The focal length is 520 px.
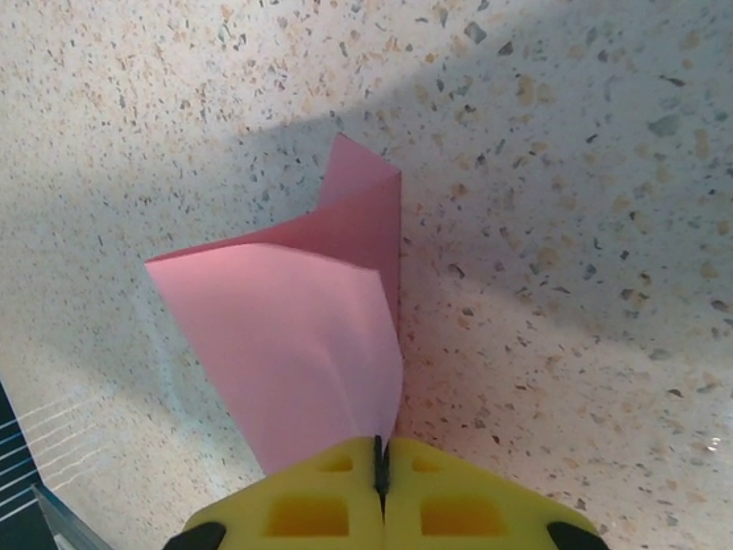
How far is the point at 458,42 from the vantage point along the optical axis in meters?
0.105

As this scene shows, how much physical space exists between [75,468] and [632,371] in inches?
20.05

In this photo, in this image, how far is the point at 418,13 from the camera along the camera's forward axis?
0.109 m

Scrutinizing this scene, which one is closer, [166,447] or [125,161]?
[125,161]

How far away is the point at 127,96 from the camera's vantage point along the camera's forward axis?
0.649 feet

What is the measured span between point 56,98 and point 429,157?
0.678ft

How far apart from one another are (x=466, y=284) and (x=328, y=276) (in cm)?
3.8

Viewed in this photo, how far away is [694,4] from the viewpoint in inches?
3.07

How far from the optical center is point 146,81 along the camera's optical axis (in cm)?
18.5

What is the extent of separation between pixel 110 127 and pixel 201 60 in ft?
0.251

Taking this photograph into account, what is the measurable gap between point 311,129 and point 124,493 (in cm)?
36.3

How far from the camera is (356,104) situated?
5.00 inches

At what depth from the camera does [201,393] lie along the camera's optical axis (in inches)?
9.47

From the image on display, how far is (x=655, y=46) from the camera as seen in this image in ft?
0.272

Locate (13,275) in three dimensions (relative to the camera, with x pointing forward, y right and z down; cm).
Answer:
(39.1, -26.6, 0.0)

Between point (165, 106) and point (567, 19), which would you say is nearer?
point (567, 19)

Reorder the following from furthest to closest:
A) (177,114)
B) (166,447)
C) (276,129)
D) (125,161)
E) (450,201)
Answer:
(166,447) → (125,161) → (177,114) → (276,129) → (450,201)

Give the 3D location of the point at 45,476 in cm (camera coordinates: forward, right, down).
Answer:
(58.1, -36.0, 22.6)

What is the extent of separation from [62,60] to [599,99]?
0.226m

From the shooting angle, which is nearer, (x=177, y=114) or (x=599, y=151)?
(x=599, y=151)

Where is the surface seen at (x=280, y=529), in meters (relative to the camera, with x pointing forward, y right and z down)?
(0.070, -0.012, 0.035)

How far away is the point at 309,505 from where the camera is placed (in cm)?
7.1

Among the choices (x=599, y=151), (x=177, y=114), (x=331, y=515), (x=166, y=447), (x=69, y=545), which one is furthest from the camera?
(x=69, y=545)
